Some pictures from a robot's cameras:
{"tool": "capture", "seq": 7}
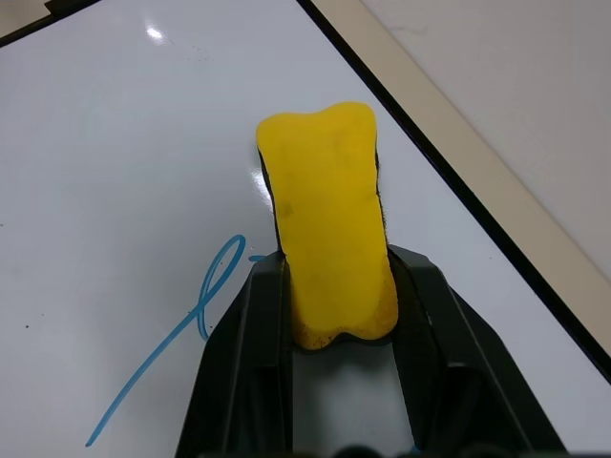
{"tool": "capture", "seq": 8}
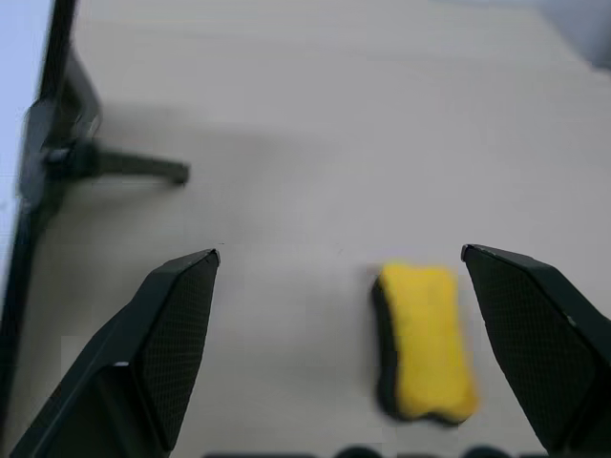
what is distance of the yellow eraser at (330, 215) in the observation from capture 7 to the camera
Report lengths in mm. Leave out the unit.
95
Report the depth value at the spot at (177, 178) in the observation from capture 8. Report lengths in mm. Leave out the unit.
227
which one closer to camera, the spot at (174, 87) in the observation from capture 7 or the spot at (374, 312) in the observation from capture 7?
spot at (374, 312) in the observation from capture 7
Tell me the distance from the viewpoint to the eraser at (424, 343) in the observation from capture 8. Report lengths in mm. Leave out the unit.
166
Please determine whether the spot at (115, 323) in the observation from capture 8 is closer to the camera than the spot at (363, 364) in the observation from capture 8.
yes
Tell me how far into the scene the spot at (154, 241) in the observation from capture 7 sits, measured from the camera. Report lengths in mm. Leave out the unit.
126
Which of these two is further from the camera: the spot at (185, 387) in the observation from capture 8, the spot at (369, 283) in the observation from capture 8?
spot at (369, 283) in the observation from capture 8
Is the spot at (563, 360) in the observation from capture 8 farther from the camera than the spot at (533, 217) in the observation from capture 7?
no
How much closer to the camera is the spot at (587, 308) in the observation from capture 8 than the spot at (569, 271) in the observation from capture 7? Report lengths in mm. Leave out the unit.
44
